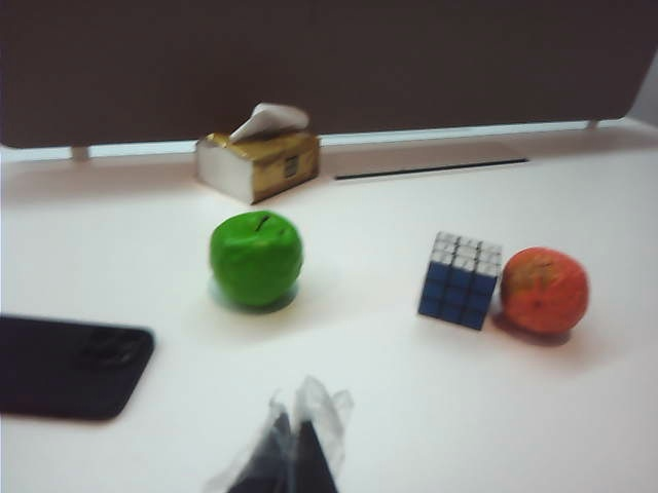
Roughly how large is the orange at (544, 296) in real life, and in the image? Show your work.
Real size ≈ 7.1 cm
Edge pixels: (544, 248), (544, 333)
Apparent size = 333 - 248 = 85 px
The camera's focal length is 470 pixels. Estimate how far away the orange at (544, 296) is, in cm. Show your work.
Distance from the camera = focal length · real size / apparent size = 470 · 7.1 / 85 = 39.3 cm
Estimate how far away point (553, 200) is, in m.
0.667
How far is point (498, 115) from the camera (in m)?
0.884
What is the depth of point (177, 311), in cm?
39.2
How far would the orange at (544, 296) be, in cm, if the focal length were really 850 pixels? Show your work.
Distance from the camera = focal length · real size / apparent size = 850 · 7.1 / 85 = 71.0 cm
